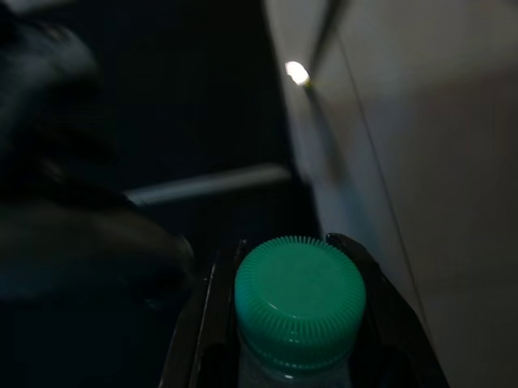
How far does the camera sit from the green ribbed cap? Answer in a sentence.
The green ribbed cap appears at a camera distance of 0.069 m.
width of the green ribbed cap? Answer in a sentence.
The width of the green ribbed cap is 0.027 m.
